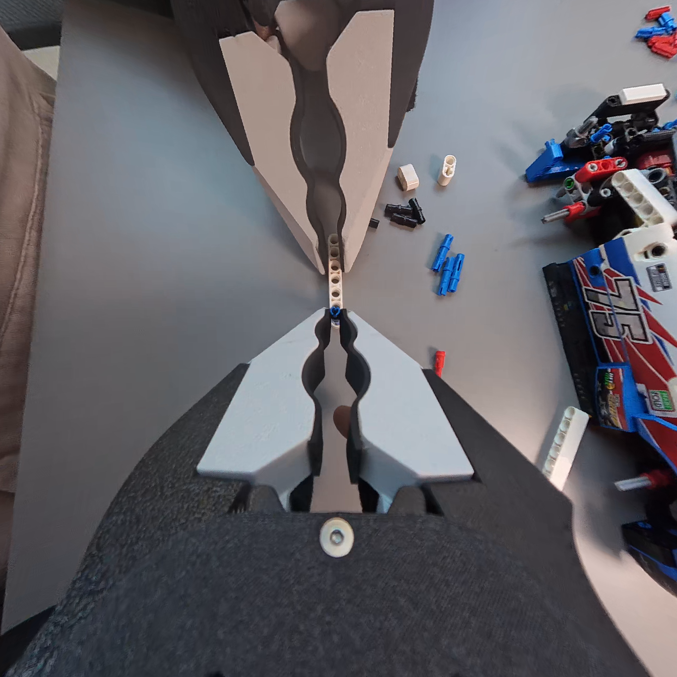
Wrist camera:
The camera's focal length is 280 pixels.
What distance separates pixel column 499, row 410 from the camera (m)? It's roughly 0.166 m from the lens.
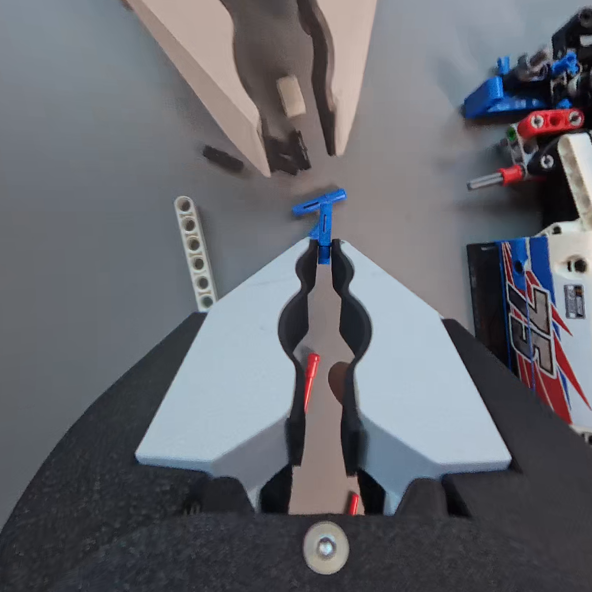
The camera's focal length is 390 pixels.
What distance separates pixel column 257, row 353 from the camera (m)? It's roughly 0.086 m from the lens.
